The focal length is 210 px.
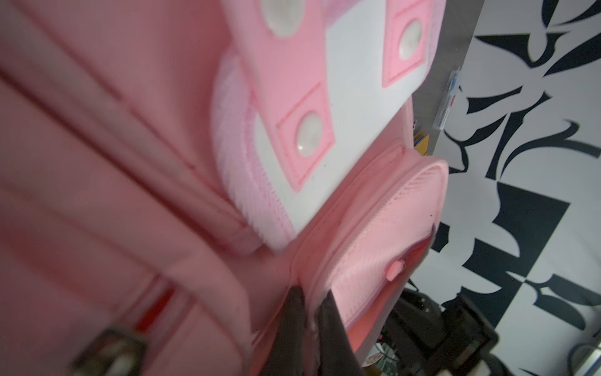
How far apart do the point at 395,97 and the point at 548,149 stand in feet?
2.170

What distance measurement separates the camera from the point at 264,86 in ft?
0.162

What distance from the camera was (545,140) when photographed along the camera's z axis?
496 mm

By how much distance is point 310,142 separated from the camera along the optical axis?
0.068 m

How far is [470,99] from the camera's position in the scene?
1.921 ft

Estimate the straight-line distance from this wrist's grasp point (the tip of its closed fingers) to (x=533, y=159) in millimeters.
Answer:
701

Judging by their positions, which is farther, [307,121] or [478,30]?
[478,30]

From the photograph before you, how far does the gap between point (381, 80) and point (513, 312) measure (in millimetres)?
823

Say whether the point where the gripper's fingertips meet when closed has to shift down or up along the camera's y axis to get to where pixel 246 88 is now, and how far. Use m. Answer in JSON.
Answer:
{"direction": "up", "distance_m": 0.071}

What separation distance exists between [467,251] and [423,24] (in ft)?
2.446

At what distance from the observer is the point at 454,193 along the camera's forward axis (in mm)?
640

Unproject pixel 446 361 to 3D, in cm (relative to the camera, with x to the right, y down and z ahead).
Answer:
(11.4, 13.9, 17.2)

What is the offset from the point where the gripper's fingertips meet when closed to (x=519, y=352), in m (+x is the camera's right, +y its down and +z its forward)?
(0.587, 0.398, 0.487)

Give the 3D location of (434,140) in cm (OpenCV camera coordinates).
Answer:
(34.7, -10.0, 57.4)

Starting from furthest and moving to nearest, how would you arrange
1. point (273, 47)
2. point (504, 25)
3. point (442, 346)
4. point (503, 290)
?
point (503, 290) → point (504, 25) → point (442, 346) → point (273, 47)

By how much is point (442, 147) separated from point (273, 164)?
727 millimetres

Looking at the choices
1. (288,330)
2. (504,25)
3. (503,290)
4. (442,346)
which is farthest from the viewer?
(503,290)

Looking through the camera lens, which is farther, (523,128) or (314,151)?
(523,128)

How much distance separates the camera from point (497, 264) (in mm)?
587

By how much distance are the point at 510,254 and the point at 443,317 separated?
1.896 ft

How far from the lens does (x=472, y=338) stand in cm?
16.7

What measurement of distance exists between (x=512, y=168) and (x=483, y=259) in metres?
0.253

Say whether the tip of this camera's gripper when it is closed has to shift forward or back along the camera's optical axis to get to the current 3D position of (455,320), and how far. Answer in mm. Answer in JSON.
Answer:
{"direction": "forward", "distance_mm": 81}

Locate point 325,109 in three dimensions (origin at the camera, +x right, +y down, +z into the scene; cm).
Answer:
(0.6, -2.2, 6.9)

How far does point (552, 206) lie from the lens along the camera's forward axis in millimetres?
502

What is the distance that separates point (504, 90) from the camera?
21.04 inches
